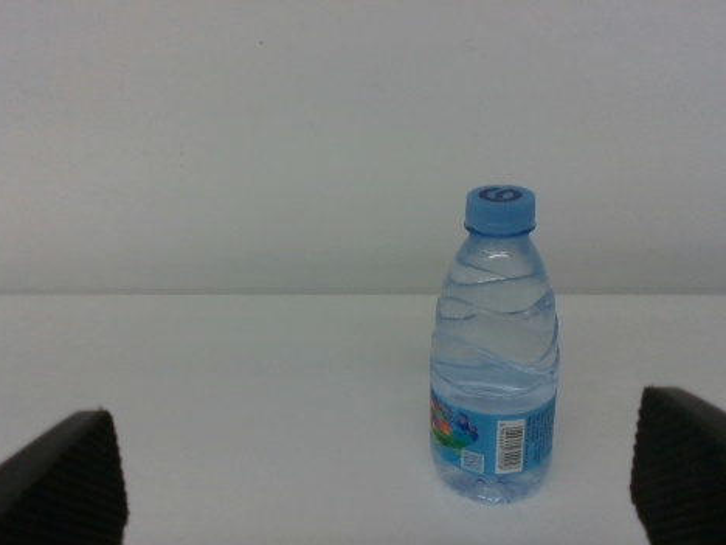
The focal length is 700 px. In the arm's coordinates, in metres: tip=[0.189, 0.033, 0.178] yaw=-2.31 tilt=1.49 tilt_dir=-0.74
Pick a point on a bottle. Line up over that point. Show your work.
Bottle: at (501, 365)
Where the gripper would land: below the picture
Gap right in the picture ≈ 0.065 m
Gap up in the picture ≈ 0.196 m
Picture right, in the arm's axes = (cos(yaw), sin(yaw)) = (cos(-2.31), sin(-2.31)) = (-0.674, -0.739)
Picture up, in the arm's axes = (-sin(yaw), cos(yaw)) = (0.739, -0.674)
Move = gap right · picture right + gap up · picture up = 0.065 · (-0.674, -0.739) + 0.196 · (0.739, -0.674) = (0.101, -0.180) m
Goal = tip + move = (0.189, 0.033) + (0.101, -0.180) = (0.290, -0.147) m
Length of the move = √(0.101² + (-0.180)²) = 0.206 m
Lined up already (within 0.02 m)? 0.206 ≥ 0.02, so no
